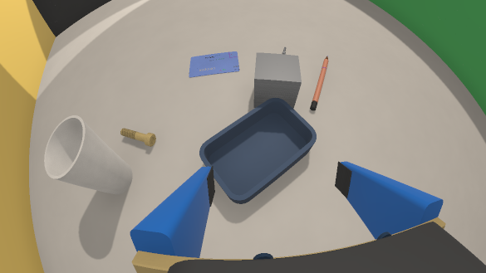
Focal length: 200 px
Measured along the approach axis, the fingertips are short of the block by 126 mm.
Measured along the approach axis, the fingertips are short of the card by 234 mm.
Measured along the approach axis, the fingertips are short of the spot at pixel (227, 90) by 196 mm.
